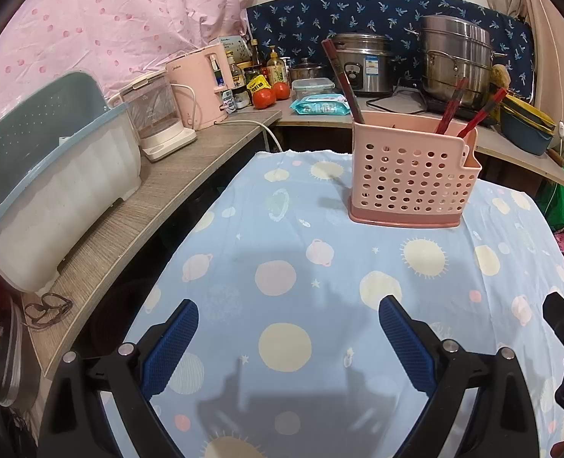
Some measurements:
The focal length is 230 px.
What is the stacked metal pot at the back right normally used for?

It is normally used for cooking or steaming food.

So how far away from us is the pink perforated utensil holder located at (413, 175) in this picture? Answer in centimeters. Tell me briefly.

Maybe 25.0 centimetres.

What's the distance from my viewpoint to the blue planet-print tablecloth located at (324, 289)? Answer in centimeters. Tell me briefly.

About 25.1 centimetres.

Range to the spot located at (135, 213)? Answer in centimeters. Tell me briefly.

About 35.3 centimetres.

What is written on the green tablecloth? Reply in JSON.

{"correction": "The tablecloth is light blue, not green, and it shows a pattern of dots and suns rather than any visible writing."}

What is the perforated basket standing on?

It is standing on the table covered with a light blue patterned cloth.

